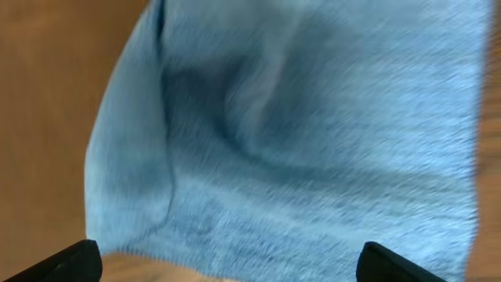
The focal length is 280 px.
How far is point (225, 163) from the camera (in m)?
0.17
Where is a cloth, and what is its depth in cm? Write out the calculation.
Location: (281, 151)
Endpoints: (94, 127), (472, 157)
Span in the image = √((472 - 94)² + (157 - 127)²) = 379 px
Real span ≈ 21.8 cm
Depth = focal length × real span / span in the image = 280 × 21.8 / 379 = 16.1 cm
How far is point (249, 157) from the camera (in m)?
0.17
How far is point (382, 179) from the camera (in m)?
0.17
